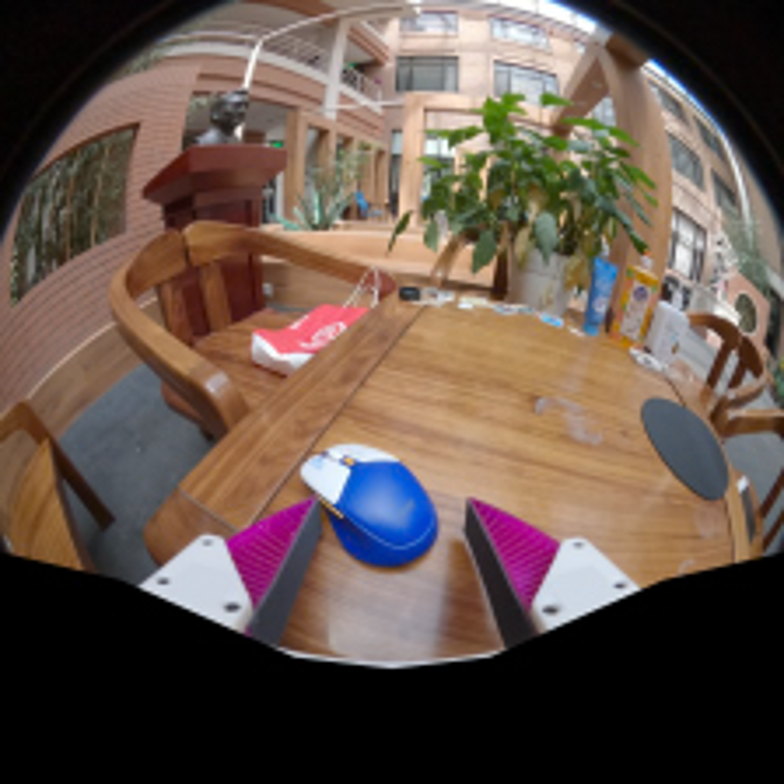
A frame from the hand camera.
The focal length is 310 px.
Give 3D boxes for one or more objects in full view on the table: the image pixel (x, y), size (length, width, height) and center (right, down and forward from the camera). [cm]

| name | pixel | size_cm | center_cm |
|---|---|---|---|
| blue computer mouse | [383, 516] | [9.7, 5.8, 3.4] | [-1.5, 7.3, 19.5] |

